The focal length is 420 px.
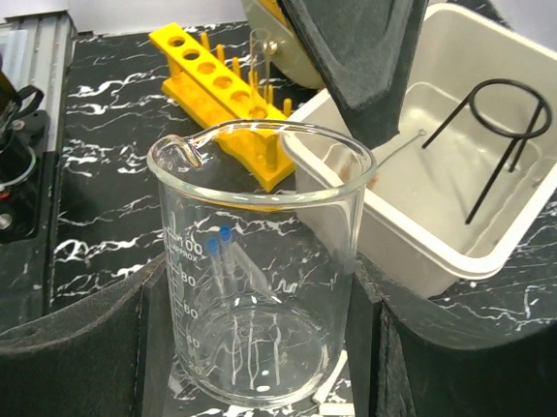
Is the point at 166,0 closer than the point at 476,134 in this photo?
No

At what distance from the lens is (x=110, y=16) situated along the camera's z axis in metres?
0.71

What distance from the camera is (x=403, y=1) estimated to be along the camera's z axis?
0.11 meters

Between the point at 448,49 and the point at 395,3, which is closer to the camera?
the point at 395,3

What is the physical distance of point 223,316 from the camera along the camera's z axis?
113mm

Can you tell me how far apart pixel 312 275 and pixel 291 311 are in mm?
12

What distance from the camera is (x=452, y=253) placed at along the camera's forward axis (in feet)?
1.01

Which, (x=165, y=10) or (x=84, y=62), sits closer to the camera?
(x=84, y=62)

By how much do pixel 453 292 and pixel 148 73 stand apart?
1.673 feet

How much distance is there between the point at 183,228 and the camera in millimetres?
107

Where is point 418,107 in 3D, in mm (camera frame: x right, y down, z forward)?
(192, -138, 570)

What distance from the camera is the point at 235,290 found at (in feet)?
0.36

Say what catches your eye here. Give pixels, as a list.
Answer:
- black wire stand [503, 131]
- glass [261, 261]

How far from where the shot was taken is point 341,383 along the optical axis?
2.92 inches

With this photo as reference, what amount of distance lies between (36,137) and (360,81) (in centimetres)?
55.3

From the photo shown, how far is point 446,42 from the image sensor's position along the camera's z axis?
0.50 metres

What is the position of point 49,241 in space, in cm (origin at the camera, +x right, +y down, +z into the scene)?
(-25.9, 3.7, 47.8)
